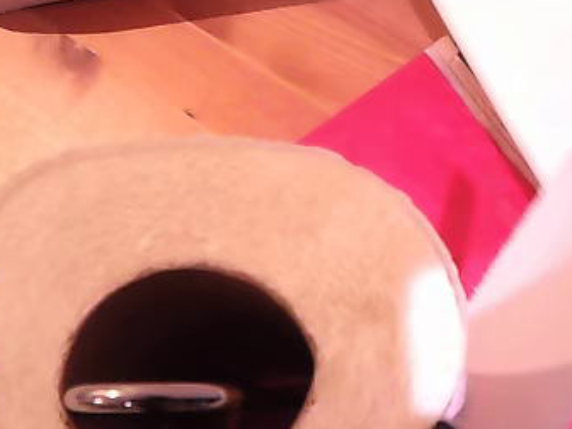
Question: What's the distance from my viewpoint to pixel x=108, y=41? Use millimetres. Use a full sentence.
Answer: Pixel x=108, y=41 appears at a camera distance of 480 millimetres.

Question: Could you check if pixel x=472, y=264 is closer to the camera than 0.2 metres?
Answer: no

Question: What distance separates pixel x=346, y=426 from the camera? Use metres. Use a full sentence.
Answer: The estimated depth of pixel x=346, y=426 from the camera is 0.132 metres.

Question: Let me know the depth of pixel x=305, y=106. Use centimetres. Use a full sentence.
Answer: The distance between the lens and pixel x=305, y=106 is 44.3 centimetres.

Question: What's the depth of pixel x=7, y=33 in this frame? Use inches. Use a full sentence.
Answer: The z-distance from the camera to pixel x=7, y=33 is 19.5 inches.

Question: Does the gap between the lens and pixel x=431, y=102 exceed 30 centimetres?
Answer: yes

